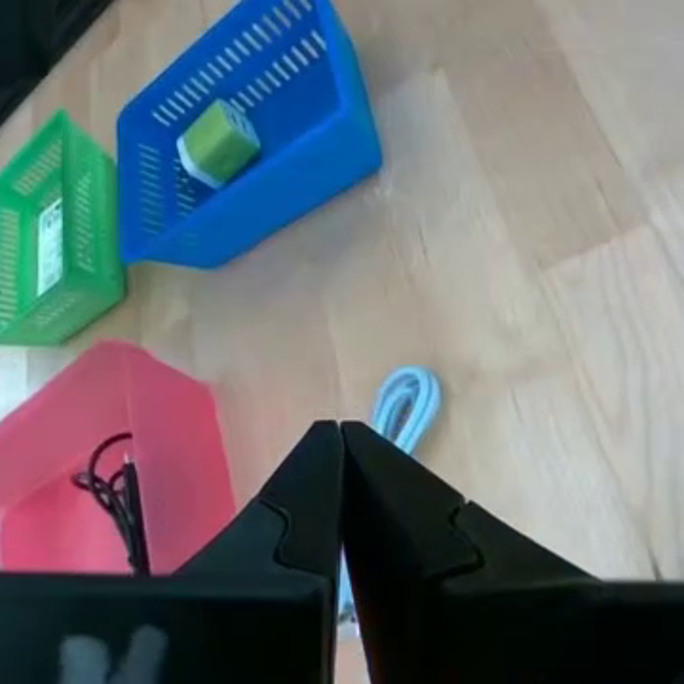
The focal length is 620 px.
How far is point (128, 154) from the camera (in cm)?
36.9
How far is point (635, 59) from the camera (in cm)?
23.8
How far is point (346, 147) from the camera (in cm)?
28.3
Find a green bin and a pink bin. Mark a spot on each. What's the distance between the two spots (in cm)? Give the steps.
Green bin: at (38, 238), depth ≈ 50.9 cm
Pink bin: at (0, 515), depth ≈ 45.8 cm
Difference across the image ≈ 21.7 cm
Depth difference = 50.9 - 45.8 = 5.1 cm
Total distance = √(difference across the image² + depth difference²) = √(21.7² + 5.1²) = 22.3 cm
